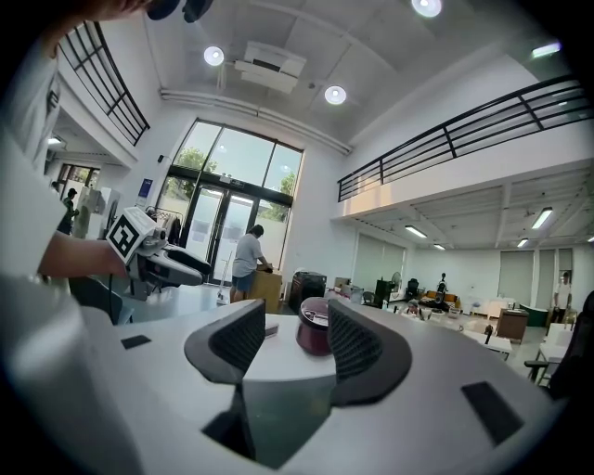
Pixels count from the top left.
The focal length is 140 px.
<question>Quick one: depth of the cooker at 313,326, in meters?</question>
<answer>0.540 meters</answer>
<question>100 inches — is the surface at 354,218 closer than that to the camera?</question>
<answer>Nope</answer>
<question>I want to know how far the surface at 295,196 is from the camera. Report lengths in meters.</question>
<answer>3.780 meters</answer>
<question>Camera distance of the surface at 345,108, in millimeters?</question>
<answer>3264 millimeters</answer>
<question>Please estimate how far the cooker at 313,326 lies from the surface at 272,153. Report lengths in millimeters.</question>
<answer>4406 millimeters</answer>
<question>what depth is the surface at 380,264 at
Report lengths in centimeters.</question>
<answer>484.1 centimeters</answer>
